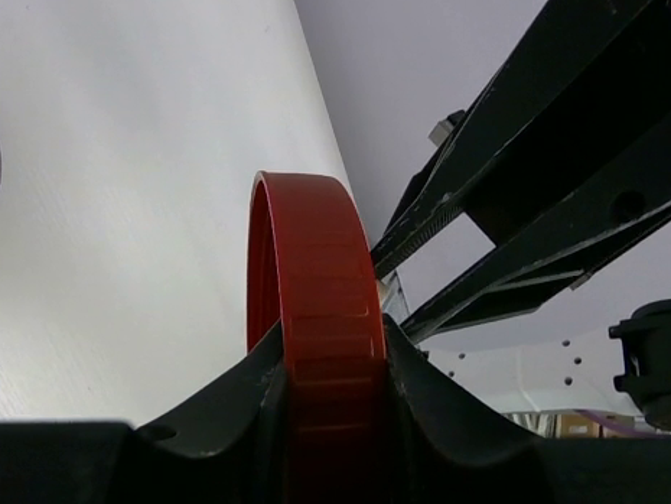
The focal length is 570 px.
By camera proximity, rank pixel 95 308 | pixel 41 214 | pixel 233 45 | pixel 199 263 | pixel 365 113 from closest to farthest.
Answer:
1. pixel 41 214
2. pixel 95 308
3. pixel 199 263
4. pixel 233 45
5. pixel 365 113

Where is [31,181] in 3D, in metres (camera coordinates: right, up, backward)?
(-0.205, 0.047, -0.375)

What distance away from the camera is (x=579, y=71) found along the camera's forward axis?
0.143 metres

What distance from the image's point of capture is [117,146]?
0.444m

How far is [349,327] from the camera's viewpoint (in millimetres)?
107

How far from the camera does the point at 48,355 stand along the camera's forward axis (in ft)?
1.224

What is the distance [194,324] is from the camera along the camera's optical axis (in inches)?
19.70

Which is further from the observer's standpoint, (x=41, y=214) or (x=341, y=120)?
(x=341, y=120)

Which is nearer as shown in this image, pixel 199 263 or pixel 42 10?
pixel 42 10

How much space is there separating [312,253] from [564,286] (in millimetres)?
114

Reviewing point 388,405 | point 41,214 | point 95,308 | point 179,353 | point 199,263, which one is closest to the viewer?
point 388,405

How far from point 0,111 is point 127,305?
16.2cm

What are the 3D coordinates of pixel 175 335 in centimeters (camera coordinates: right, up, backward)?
(-13.7, -7.1, -47.9)

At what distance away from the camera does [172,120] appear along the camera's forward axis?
0.504 m

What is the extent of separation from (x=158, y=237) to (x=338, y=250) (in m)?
0.388

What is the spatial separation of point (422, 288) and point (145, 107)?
577 mm

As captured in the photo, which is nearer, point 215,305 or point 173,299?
point 173,299

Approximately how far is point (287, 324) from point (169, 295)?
1.304 feet

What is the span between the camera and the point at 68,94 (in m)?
0.409

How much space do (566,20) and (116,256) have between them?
0.373m

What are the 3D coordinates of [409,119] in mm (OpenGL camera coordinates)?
(104, 188, -799)

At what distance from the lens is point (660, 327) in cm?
45.1

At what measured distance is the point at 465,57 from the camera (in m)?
0.733
